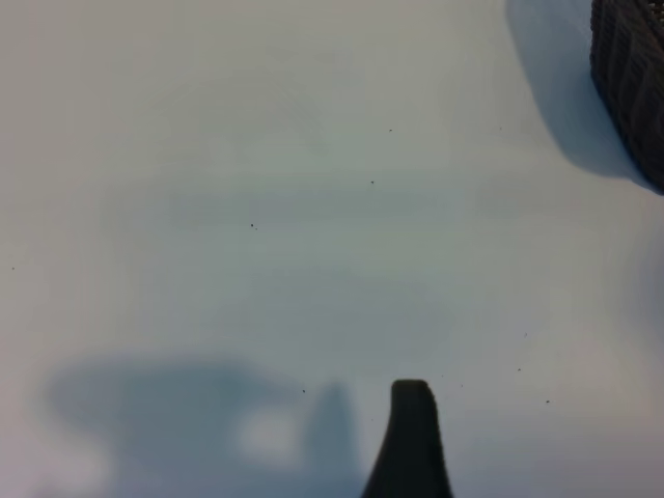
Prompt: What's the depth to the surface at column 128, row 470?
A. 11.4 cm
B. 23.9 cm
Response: B.

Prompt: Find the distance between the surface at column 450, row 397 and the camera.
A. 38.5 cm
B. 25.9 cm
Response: B.

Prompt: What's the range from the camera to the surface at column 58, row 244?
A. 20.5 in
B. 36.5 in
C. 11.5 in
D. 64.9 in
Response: C.

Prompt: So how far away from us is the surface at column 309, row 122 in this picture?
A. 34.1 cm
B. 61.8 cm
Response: A.

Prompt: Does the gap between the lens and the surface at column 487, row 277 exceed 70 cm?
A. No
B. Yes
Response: A.

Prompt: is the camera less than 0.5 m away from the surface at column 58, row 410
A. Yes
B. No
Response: A.

